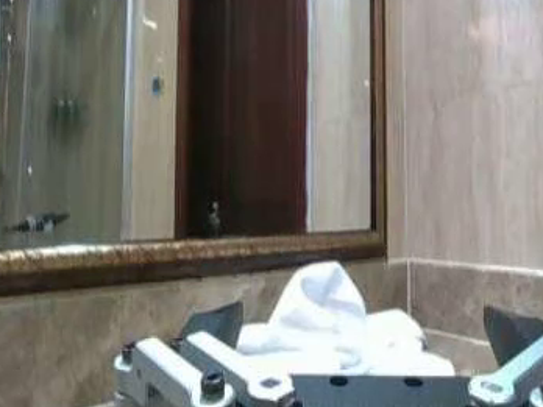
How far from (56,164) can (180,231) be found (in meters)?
1.02

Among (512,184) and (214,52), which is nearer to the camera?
(512,184)

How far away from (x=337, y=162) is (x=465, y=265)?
41.2 cm

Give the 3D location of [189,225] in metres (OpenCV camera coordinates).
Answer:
(-0.293, 0.057, 1.946)

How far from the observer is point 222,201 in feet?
6.25

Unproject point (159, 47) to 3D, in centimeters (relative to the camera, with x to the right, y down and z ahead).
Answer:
(-45.7, -49.2, 217.0)

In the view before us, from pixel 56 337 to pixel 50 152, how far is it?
6.708ft

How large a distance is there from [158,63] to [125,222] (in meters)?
0.54

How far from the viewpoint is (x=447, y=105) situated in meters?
1.08

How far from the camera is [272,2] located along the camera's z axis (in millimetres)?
1697

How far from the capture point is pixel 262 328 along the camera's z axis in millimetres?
837

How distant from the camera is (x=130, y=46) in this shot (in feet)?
7.74

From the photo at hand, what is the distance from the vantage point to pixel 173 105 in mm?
2069

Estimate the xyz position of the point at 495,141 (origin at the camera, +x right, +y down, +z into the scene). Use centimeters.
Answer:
(45.9, -9.5, 98.6)

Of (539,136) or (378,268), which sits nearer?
(539,136)

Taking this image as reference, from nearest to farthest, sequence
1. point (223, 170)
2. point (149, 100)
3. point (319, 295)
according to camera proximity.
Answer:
1. point (319, 295)
2. point (223, 170)
3. point (149, 100)

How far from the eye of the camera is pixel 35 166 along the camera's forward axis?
8.429ft

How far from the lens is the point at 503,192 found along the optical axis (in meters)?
0.97

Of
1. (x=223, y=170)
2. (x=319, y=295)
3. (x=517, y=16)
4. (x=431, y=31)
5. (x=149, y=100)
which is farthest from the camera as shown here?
(x=149, y=100)

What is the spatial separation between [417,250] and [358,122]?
0.29m

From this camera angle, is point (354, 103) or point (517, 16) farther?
point (354, 103)

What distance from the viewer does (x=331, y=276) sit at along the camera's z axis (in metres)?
0.82

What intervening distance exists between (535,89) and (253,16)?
109.6cm
